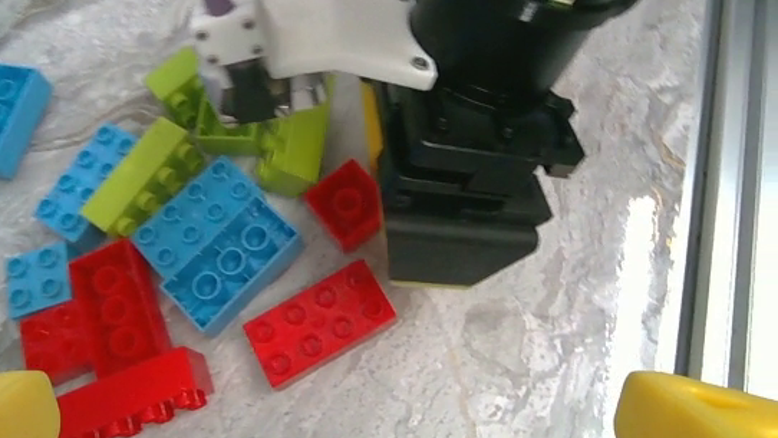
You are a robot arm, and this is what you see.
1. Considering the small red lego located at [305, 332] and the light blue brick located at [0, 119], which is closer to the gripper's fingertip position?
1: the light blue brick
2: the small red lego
2
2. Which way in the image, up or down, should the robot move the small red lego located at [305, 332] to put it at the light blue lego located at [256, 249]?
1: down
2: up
2
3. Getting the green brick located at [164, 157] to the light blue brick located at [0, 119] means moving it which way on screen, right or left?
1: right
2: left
2
